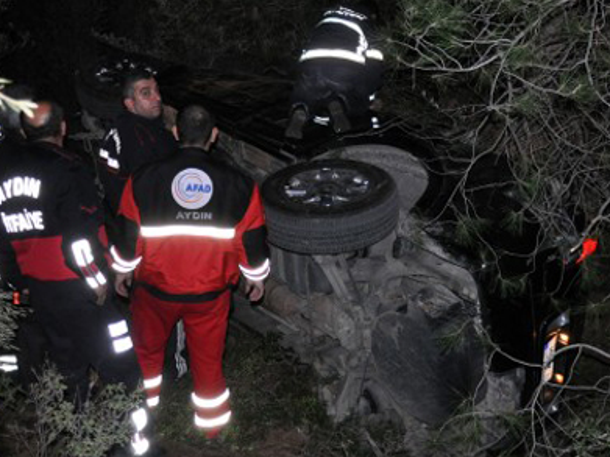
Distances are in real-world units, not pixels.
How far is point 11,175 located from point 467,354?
263 cm

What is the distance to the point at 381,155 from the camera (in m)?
5.32

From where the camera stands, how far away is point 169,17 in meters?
10.9

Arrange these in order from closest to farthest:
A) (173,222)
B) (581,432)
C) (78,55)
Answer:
(581,432) < (173,222) < (78,55)

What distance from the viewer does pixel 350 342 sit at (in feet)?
16.6

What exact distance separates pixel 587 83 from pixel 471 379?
1.67 meters

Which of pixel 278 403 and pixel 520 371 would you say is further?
pixel 278 403

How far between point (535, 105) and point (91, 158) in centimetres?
445

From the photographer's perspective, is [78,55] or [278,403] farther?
[78,55]

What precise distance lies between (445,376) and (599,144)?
1519 mm

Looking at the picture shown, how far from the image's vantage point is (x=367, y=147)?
5.34 m

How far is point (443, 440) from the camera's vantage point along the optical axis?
4.73 m

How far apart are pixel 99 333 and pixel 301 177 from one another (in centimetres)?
146

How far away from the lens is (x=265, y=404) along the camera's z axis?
559cm

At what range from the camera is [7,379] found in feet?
16.4

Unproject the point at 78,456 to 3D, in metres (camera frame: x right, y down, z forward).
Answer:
(-1.08, 1.09, 4.23)

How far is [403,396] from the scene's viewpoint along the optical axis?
4.98m

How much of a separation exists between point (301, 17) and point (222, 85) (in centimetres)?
364

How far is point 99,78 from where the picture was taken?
721 cm

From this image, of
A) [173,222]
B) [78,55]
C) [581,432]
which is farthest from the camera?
[78,55]

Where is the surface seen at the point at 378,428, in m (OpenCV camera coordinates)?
(0.44, 1.20, 5.26)

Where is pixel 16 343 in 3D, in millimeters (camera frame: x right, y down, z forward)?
(-1759, 704, 5412)

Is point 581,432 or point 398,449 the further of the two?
point 398,449
